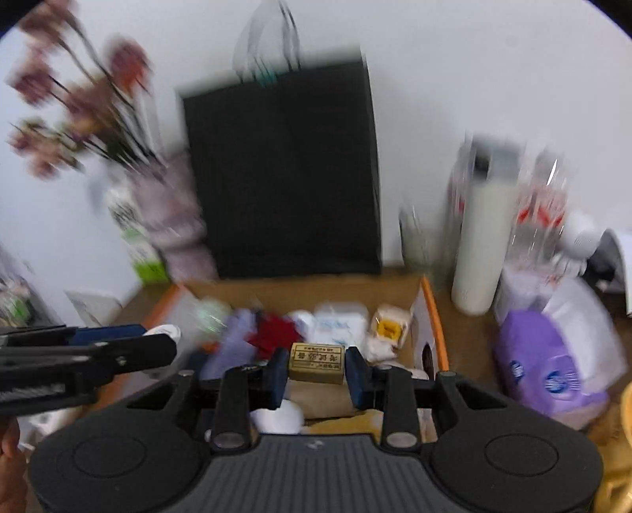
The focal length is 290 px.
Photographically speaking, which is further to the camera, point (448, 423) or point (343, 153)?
point (343, 153)

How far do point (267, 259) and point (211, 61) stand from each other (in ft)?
1.123

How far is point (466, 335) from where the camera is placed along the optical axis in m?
0.346

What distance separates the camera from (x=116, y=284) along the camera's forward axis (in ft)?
2.538

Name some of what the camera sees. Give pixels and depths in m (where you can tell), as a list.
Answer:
- white bottle (480, 245): 0.316 m
- small tan block (316, 363)
- purple pack (549, 367): 0.208 m

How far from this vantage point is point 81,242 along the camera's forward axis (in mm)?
703

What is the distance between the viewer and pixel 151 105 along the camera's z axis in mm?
318

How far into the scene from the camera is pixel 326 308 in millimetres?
359

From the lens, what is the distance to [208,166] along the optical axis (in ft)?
1.182

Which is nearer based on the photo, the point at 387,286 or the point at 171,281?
the point at 387,286

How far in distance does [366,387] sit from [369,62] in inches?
16.21

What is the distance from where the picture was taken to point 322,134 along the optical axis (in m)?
0.303

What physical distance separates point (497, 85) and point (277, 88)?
11.98 inches

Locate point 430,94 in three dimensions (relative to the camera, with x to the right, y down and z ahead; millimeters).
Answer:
(157, -264, 327)

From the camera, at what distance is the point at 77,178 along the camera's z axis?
1.820ft

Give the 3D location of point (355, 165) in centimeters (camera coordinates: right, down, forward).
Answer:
(4.3, -13.4, 31.4)

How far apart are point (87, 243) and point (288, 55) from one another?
0.790m

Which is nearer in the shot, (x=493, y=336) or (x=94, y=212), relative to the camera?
(x=493, y=336)
